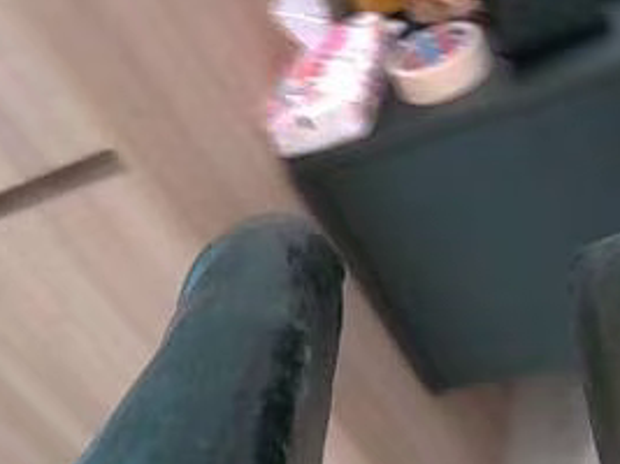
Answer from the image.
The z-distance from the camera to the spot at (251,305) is 7.5 cm.
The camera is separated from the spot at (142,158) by 77.4 cm.
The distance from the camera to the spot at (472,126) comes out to 85.6 cm.
